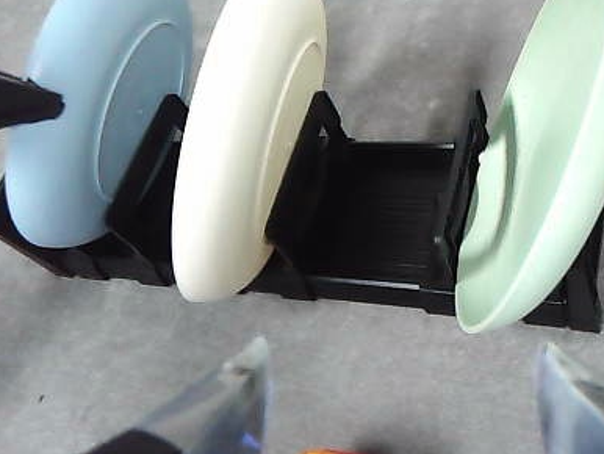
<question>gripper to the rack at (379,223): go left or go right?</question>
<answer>Left.</answer>
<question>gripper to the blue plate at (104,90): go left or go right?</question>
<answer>Left.</answer>
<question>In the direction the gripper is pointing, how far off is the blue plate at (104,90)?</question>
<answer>27.7 cm.</answer>
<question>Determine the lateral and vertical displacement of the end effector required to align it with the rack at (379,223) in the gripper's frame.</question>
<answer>Left 1.6 cm / down 9.2 cm.</answer>
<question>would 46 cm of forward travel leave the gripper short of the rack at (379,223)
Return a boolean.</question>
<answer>False</answer>
